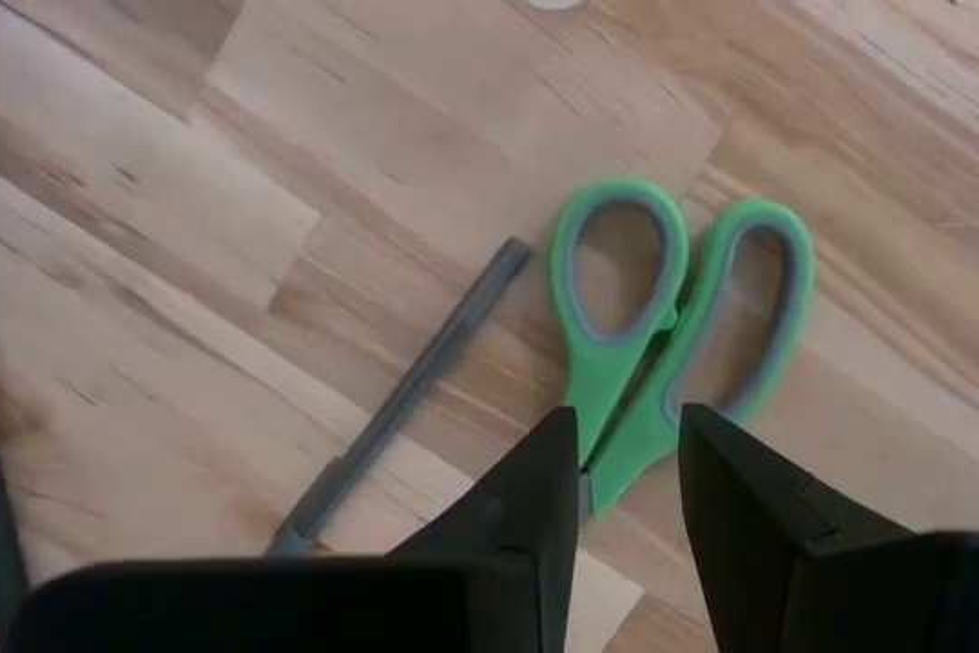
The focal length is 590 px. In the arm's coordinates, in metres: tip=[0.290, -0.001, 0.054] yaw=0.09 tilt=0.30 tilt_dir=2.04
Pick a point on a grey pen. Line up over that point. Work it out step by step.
Grey pen: at (338, 477)
Going straight down, the gripper lands at: (628, 377)
Offset right in the image ~ -0.088 m
Offset up in the image ~ -0.034 m
Image right, in the arm's axes = (cos(yaw), sin(yaw)) = (cos(0.09), sin(0.09)) = (0.996, 0.090)
Image up, in the arm's axes = (-sin(yaw), cos(yaw)) = (-0.090, 0.996)
Move = offset right * image right + offset up * image up = -0.088 * (0.996, 0.090) + (-0.034) * (-0.090, 0.996) = (-0.085, -0.042) m
Goal = tip + move = (0.290, -0.001) + (-0.085, -0.042) = (0.205, -0.043) m
Length of the move = sqrt((-0.085)**2 + (-0.042)**2) = 0.095 m
Lined up to begin with (within 0.02 m)? 0.095 >= 0.02, so no
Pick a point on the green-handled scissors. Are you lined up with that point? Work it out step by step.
Green-handled scissors: at (620, 452)
Going straight down, the gripper lands at: (628, 377)
Offset right in the image ~ -0.002 m
Offset up in the image ~ -0.023 m
Image right, in the arm's axes = (cos(yaw), sin(yaw)) = (cos(0.09), sin(0.09)) = (0.996, 0.090)
Image up, in the arm's axes = (-sin(yaw), cos(yaw)) = (-0.090, 0.996)
Move = offset right * image right + offset up * image up = -0.002 * (0.996, 0.090) + (-0.023) * (-0.090, 0.996) = (0.000, -0.023) m
Goal = tip + move = (0.290, -0.001) + (0.000, -0.023) = (0.290, -0.024) m
Length of the move = sqrt(0.000**2 + (-0.023)**2) = 0.023 m
Lined up (within 0.02 m)? 0.023 >= 0.02, so no
